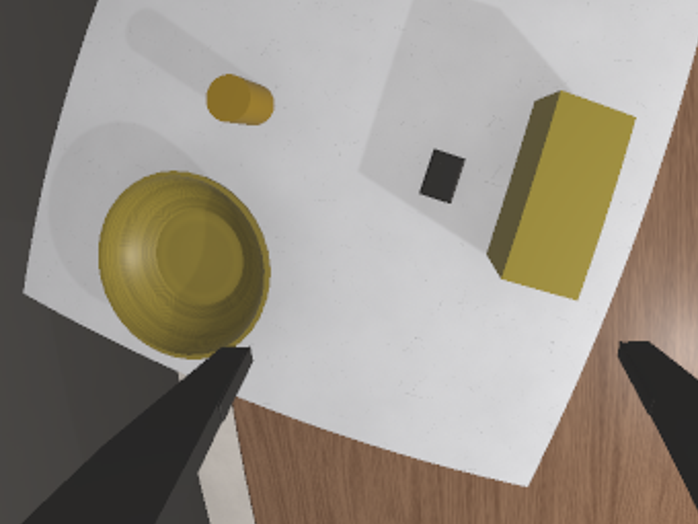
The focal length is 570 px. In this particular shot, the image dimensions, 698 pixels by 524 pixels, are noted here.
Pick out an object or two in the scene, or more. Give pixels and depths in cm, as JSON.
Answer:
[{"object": "bowl", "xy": [183, 264], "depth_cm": 38.7}, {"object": "block", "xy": [442, 175], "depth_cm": 34.6}, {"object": "cylinder", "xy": [239, 101], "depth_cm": 31.0}]

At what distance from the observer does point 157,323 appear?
380mm

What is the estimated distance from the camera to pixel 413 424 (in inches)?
15.50

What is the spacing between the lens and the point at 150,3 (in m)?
0.36

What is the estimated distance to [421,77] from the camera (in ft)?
1.14

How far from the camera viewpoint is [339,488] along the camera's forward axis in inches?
16.24

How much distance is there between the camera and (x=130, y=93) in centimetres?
37.3

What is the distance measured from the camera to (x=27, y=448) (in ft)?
2.06

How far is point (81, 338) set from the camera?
0.78 m
